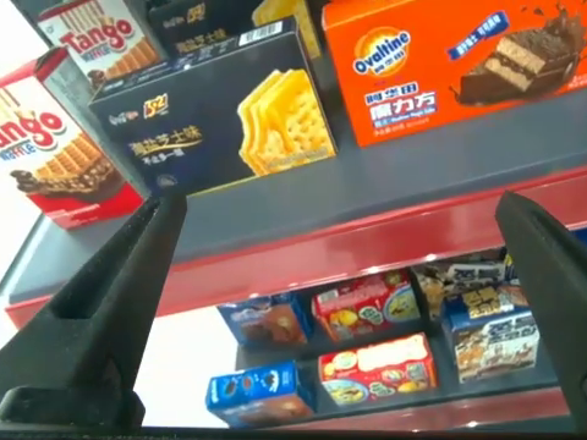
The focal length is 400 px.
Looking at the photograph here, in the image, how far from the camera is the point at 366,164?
0.310 meters

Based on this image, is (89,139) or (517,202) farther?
(89,139)

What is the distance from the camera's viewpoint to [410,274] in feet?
1.981

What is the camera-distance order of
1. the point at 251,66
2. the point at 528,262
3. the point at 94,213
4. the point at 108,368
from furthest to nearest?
the point at 94,213
the point at 251,66
the point at 528,262
the point at 108,368

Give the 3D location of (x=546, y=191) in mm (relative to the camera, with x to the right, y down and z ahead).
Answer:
(163, -19, 250)

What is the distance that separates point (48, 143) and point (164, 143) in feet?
0.294

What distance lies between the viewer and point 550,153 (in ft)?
0.839

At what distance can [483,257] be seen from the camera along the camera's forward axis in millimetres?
510

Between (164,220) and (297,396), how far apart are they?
511 millimetres

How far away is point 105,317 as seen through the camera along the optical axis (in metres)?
0.080

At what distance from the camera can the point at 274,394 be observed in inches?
21.91

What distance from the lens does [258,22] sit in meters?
0.430

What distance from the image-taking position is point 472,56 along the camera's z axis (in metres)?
0.269

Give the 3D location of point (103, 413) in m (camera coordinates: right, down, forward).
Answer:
(-0.035, 0.036, 0.074)

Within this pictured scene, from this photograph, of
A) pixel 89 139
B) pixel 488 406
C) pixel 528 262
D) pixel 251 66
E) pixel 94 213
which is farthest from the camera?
pixel 488 406

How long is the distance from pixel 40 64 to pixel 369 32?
0.749 ft

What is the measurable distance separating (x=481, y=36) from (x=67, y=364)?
28.8 centimetres

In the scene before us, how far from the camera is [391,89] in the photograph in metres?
0.288

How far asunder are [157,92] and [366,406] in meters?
0.509

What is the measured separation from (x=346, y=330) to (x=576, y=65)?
0.484 metres

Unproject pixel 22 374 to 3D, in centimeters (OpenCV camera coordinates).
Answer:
(-4.6, 2.6, 6.9)

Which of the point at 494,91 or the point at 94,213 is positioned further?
the point at 94,213

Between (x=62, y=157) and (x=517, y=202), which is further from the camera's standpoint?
(x=62, y=157)
